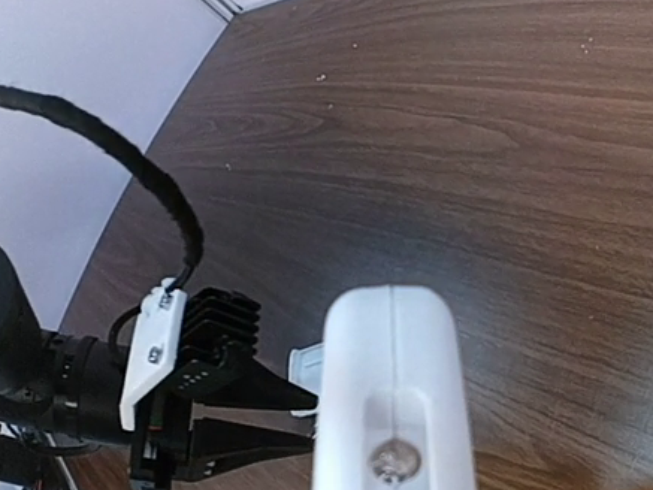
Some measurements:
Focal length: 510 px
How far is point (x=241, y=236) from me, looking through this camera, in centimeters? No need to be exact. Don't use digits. forty-seven centimetres
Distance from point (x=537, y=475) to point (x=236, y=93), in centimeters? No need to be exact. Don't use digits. fifty-six centimetres
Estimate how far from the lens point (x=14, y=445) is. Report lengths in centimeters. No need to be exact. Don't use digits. fifty-two centimetres
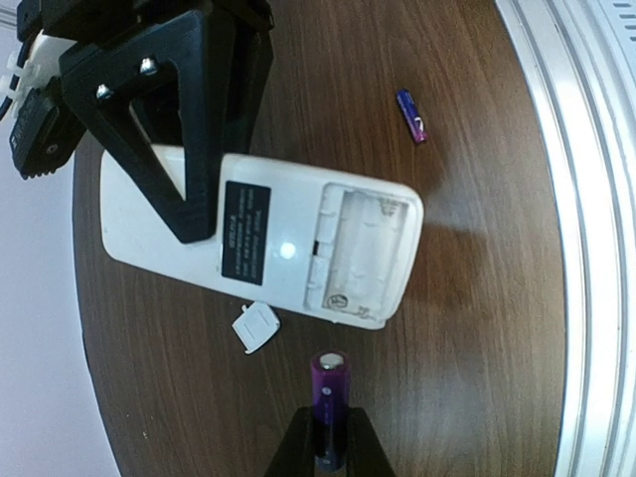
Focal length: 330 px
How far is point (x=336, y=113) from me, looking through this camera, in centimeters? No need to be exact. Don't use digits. twenty-six centimetres
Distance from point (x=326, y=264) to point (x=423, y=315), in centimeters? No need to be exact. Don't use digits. fourteen centimetres
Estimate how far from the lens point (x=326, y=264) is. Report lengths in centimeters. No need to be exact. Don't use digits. twelve centimetres
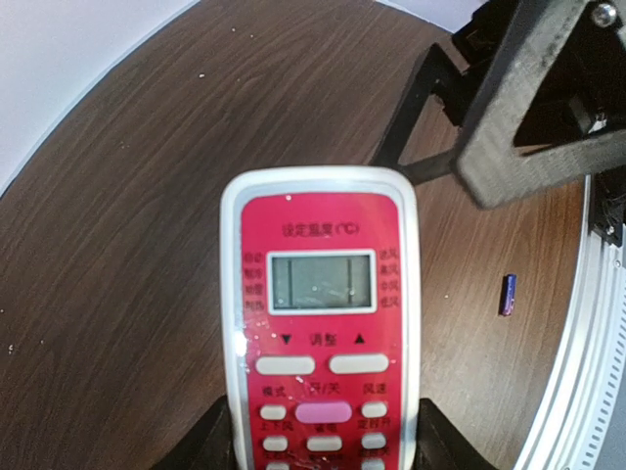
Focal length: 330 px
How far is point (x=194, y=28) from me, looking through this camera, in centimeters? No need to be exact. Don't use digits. forty-two centimetres
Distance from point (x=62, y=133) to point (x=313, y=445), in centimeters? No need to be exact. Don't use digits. forty-nine centimetres
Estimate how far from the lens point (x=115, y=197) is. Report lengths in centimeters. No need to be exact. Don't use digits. thirty-one centimetres
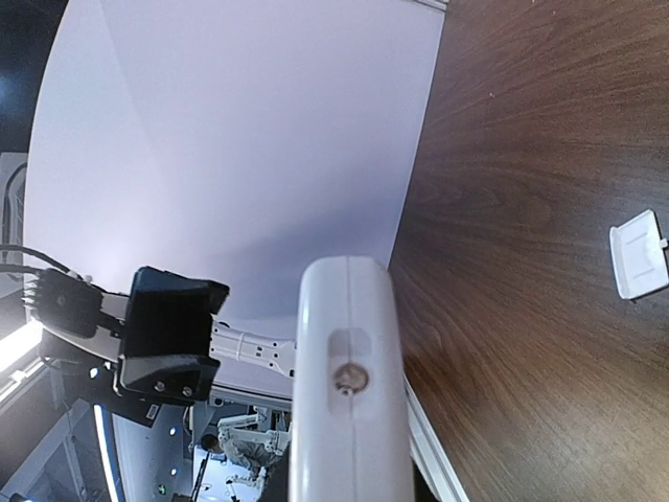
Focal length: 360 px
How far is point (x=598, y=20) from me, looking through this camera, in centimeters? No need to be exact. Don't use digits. twenty centimetres
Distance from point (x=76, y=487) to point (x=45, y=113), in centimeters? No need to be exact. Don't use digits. four hundred ninety-two centimetres
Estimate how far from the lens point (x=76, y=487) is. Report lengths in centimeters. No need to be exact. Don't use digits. two hundred ninety-five centimetres
